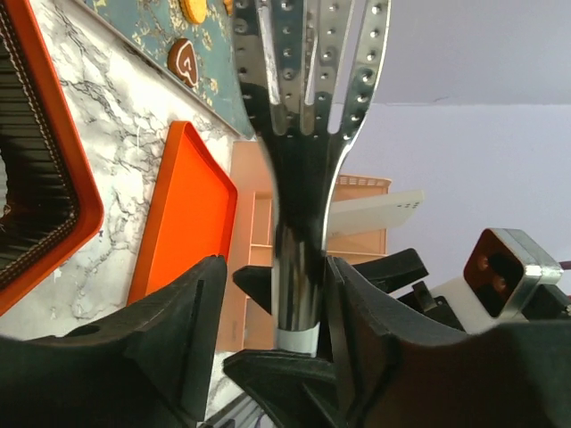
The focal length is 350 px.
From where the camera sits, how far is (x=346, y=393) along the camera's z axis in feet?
0.32

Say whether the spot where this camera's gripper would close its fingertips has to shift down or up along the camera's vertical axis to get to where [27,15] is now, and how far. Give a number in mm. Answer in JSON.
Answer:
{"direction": "up", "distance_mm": 99}

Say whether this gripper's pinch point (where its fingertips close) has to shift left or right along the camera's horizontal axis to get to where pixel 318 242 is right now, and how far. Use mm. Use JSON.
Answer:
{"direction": "right", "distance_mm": 19}

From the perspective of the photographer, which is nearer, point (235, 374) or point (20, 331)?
point (235, 374)

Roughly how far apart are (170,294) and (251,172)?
463 mm

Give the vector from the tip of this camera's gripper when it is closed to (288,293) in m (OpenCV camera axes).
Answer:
(0.007, 0.014, 0.003)

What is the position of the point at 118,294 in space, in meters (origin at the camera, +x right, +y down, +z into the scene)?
(-0.144, 0.064, 0.293)

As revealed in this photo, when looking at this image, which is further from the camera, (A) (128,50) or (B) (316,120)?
(A) (128,50)

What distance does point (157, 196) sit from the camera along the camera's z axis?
1.107 ft

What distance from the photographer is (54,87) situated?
0.15m

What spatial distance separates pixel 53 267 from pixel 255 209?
418 mm

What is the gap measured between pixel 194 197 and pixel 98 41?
203 millimetres

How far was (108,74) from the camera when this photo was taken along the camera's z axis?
0.27 metres

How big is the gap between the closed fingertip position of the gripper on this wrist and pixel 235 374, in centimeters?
5.6

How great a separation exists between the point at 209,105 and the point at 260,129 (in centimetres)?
34.6

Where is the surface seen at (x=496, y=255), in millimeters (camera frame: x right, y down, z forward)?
(121, 22, 202)

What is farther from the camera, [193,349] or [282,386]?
[282,386]

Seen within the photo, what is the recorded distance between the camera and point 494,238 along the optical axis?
20.5 centimetres

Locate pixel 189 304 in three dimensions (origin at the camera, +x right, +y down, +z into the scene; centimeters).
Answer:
(-2.7, 2.4, 9.5)

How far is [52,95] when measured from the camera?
6.04 inches

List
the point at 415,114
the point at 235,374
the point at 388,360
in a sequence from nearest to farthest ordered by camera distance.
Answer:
the point at 388,360 → the point at 235,374 → the point at 415,114

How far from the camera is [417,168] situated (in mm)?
895

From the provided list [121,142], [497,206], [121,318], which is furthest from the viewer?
[497,206]

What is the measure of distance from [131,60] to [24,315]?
21.1cm

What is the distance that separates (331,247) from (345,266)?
0.68 meters

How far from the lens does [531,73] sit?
777 millimetres

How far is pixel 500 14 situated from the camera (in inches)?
25.08
